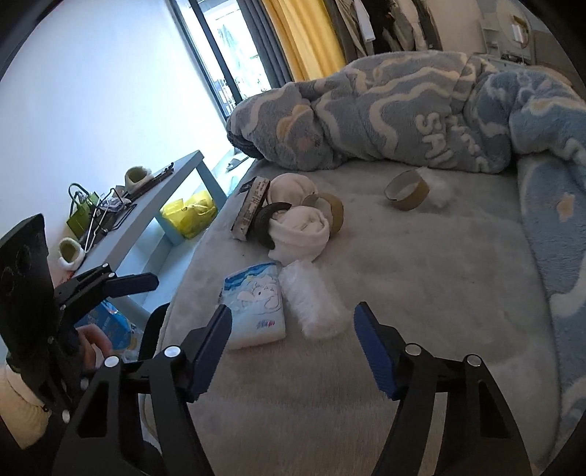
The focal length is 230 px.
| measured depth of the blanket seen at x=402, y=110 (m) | 0.255 |
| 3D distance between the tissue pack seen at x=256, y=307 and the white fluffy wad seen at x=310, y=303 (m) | 0.044 |
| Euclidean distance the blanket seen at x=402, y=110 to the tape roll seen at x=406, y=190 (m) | 0.138 |
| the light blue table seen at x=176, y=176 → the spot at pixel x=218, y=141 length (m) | 1.560 |
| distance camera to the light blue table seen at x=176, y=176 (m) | 0.707 |
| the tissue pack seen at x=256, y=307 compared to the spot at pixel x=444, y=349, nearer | spot at pixel x=444, y=349 |
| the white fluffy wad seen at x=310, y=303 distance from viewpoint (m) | 0.148 |
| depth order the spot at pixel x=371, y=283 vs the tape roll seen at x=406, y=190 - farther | tape roll seen at x=406, y=190 |
